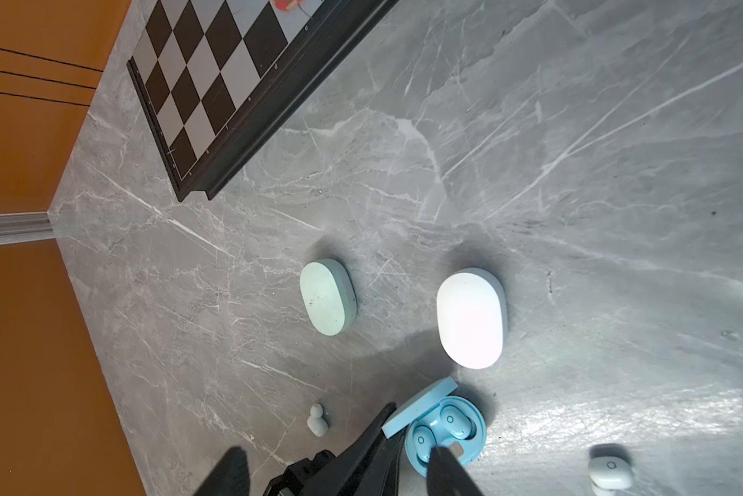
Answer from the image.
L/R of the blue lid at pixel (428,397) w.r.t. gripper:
right
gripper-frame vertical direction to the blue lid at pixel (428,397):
down
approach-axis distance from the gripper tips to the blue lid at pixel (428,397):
10.8 cm
